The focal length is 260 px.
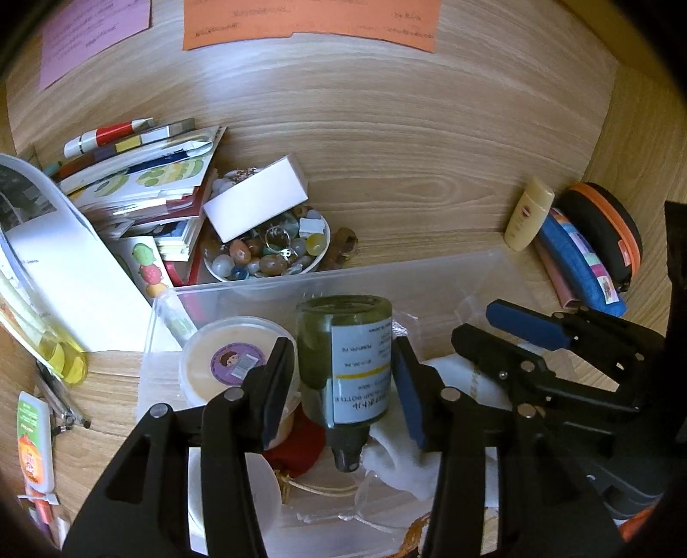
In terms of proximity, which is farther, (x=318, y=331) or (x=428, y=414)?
(x=318, y=331)

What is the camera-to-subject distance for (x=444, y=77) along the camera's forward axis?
17.6cm

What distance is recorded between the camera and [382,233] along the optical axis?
11.89 inches

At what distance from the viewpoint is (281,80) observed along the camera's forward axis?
16.3 cm

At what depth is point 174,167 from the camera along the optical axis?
125 millimetres

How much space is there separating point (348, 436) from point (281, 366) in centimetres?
3.8

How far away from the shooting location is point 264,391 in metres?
0.080

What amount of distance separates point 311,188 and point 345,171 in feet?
0.119

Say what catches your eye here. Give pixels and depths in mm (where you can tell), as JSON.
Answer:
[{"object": "green glass bottle", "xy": [344, 365]}, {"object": "clear plastic box", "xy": [430, 264]}, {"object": "cream tub", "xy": [232, 365], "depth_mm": 120}, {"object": "white carton", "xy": [258, 202], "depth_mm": 169}]

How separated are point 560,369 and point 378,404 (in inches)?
9.51

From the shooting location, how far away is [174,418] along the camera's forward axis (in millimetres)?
63

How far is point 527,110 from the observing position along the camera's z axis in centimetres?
19.9

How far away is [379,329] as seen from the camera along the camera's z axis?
9.5 centimetres

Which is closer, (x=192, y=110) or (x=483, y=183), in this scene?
(x=192, y=110)

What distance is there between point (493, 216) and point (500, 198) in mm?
30

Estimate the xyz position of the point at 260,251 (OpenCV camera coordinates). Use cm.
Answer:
(-6.2, -1.9, 19.0)

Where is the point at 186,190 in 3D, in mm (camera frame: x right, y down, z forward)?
(-82, -46, 116)

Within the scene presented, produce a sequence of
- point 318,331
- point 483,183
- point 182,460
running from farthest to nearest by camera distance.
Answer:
point 483,183 > point 318,331 > point 182,460
